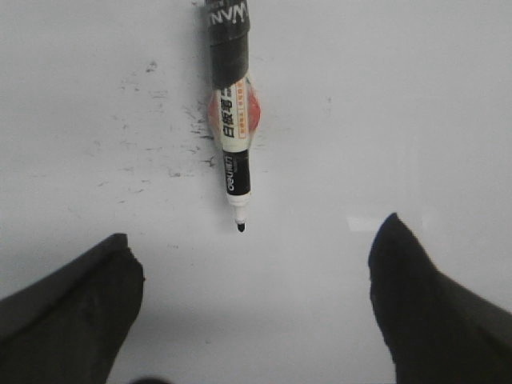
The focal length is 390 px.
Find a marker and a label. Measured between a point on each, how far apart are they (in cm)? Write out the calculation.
Marker: at (234, 108), depth: about 20.4 cm
Label: at (235, 162), depth: about 21.8 cm
Difference across the image: about 2.8 cm
Depth difference = 21.8 - 20.4 = 1.4 cm
Total distance = sqrt(difference across the image^2 + depth difference^2) = sqrt(2.8^2 + 1.4^2) = 3.1 cm
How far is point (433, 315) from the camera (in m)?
0.082
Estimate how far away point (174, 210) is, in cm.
26.1
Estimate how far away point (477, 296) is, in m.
0.081
